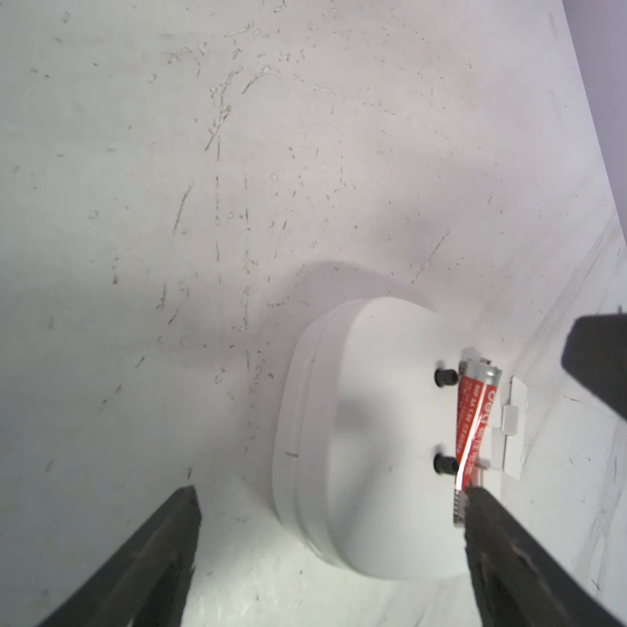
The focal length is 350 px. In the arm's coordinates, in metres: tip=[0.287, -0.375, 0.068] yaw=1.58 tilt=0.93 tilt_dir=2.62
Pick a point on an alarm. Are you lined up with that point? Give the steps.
Alarm: at (358, 434)
Spot straight below the gripper: (311, 500)
Error right in the picture ≈ 0.013 m
Error up in the picture ≈ 0.018 m
Picture right, in the arm's axes = (cos(yaw), sin(yaw)) = (cos(1.58), sin(1.58)) = (-0.009, 1.000)
Picture up, in the arm's axes = (-sin(yaw), cos(yaw)) = (-1.000, -0.009)
Move = error right * picture right + error up * picture up = 0.013 * (-0.009, 1.000) + 0.018 * (-1.000, -0.009) = (-0.018, 0.013) m
New position = tip + move = (0.287, -0.375) + (-0.018, 0.013) = (0.269, -0.362) m
Length of the move = sqrt((-0.018)^2 + 0.013^2) = 0.022 m
Lined up (within 0.02 m)? 0.022 >= 0.02, so no
